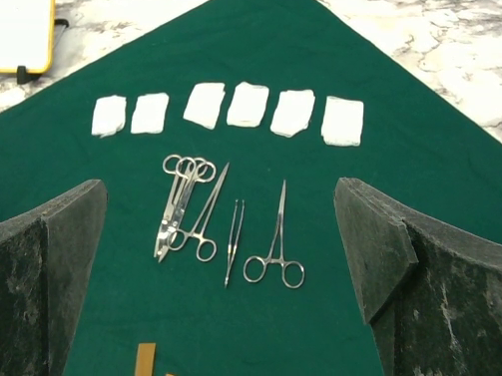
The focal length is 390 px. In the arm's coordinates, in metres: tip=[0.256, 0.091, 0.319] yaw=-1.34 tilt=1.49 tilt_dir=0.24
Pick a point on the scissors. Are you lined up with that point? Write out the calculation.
Scissors: pixel (269, 260)
Spot straight below the gripper: (280, 323)
Error right in the image ≈ -0.006 m
Error up in the image ≈ 0.064 m
Image right, in the arm's axes = (cos(yaw), sin(yaw)) = (cos(-1.34), sin(-1.34)) = (0.229, -0.973)
Image up, in the arm's axes = (-sin(yaw), cos(yaw)) = (0.973, 0.229)
Move = error right · image right + error up · image up = -0.006 · (0.229, -0.973) + 0.064 · (0.973, 0.229) = (0.061, 0.020) m
New position = tip + move = (0.256, 0.091) + (0.061, 0.020) = (0.317, 0.111) m
Distance to move = √(0.061² + 0.020²) = 0.064 m
Lined up (within 0.02 m)? 0.064 ≥ 0.02, so no
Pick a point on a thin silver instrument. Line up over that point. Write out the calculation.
Thin silver instrument: pixel (232, 248)
Spot straight below the gripper: (280, 323)
Error right in the image ≈ -0.049 m
Error up in the image ≈ 0.080 m
Image right, in the arm's axes = (cos(yaw), sin(yaw)) = (cos(-1.34), sin(-1.34)) = (0.229, -0.973)
Image up, in the arm's axes = (-sin(yaw), cos(yaw)) = (0.973, 0.229)
Move = error right · image right + error up · image up = -0.049 · (0.229, -0.973) + 0.080 · (0.973, 0.229) = (0.067, 0.066) m
New position = tip + move = (0.256, 0.091) + (0.067, 0.066) = (0.323, 0.157) m
Distance to move = √(0.067² + 0.066²) = 0.094 m
Already lined up (within 0.02 m)? 0.094 ≥ 0.02, so no
